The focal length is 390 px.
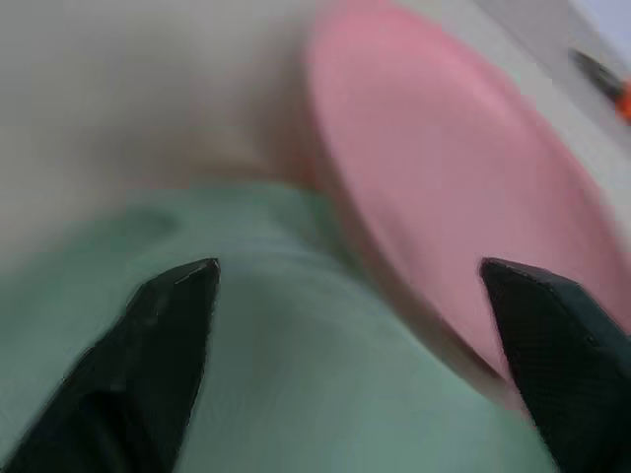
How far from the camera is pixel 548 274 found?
0.083 meters

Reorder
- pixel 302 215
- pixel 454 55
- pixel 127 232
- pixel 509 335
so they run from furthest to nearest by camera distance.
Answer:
1. pixel 454 55
2. pixel 302 215
3. pixel 127 232
4. pixel 509 335

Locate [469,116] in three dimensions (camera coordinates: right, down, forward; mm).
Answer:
(86, -68, 217)

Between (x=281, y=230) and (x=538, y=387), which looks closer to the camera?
(x=538, y=387)

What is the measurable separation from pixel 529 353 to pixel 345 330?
0.240 feet

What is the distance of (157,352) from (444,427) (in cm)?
11.8

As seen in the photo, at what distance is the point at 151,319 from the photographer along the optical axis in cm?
6.6

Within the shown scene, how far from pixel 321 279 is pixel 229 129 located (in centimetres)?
7.1

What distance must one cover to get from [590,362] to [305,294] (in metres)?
0.093

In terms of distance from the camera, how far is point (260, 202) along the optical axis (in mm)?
143

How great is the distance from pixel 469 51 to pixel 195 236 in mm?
211

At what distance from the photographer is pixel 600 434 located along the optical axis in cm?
6.0

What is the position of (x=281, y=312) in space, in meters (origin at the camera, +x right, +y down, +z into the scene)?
(-0.012, 0.026, 0.135)

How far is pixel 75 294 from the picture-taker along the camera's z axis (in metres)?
0.104

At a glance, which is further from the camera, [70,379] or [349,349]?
[349,349]

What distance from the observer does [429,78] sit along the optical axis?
0.677 feet

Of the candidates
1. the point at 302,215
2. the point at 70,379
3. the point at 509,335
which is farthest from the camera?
the point at 302,215

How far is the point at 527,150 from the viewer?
0.233m

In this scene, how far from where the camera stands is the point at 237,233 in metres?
0.136

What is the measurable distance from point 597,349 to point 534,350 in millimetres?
17

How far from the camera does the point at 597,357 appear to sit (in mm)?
61

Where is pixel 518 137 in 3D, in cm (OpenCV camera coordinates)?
(12.2, -6.1, 23.3)

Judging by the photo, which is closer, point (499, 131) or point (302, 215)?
point (302, 215)
